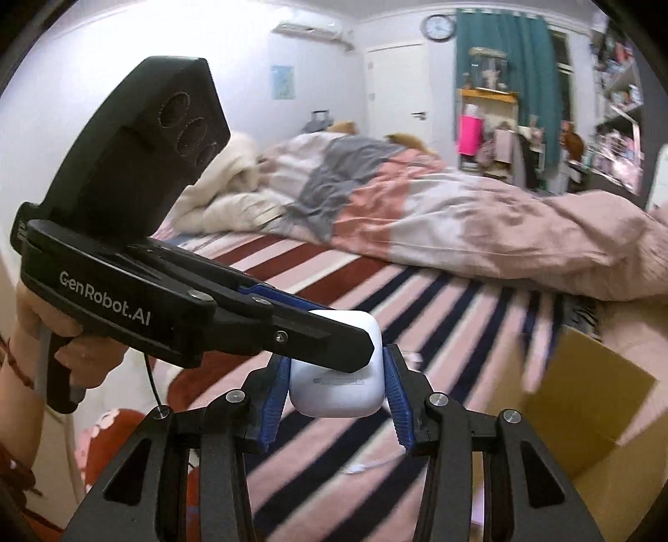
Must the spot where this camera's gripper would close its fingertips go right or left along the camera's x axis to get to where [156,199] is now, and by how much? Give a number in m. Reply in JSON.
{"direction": "left", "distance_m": 0.076}

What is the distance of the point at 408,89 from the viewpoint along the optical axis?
2.394m

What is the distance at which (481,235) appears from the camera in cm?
44.6

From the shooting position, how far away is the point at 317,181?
0.717 m

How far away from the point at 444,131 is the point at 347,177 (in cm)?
256.8

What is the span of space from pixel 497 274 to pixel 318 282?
0.360m

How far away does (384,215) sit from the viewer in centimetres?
57.0

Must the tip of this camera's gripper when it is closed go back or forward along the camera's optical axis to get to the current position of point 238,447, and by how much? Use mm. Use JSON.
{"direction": "back", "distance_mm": 67}

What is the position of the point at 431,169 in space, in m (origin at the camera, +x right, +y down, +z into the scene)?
(0.284, -0.332, 0.651)

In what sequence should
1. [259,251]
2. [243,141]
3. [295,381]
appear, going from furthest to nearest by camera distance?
[243,141] > [259,251] > [295,381]

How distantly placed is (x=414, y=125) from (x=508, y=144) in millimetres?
1289

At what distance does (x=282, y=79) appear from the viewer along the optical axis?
1.999 m

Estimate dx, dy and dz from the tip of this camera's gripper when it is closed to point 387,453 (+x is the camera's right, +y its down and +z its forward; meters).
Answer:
(0.060, 0.151, 0.106)

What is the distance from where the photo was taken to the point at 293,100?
2.199m

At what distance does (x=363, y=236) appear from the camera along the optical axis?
0.591 meters

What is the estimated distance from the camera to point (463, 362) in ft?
1.078

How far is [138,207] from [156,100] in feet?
0.146

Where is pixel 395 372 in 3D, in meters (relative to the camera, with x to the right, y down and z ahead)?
(0.026, 0.036, 0.099)

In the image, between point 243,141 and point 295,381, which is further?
point 243,141

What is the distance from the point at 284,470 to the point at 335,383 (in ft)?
0.681

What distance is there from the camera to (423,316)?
42.0 centimetres

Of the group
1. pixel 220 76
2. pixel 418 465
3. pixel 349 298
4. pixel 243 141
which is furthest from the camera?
pixel 220 76

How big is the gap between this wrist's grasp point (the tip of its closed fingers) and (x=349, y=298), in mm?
342

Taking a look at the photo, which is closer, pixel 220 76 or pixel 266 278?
pixel 266 278

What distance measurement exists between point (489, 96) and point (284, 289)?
270.9 centimetres

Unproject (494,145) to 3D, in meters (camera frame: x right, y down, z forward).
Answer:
(1.538, -1.319, 1.819)

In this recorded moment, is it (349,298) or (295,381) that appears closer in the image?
(295,381)
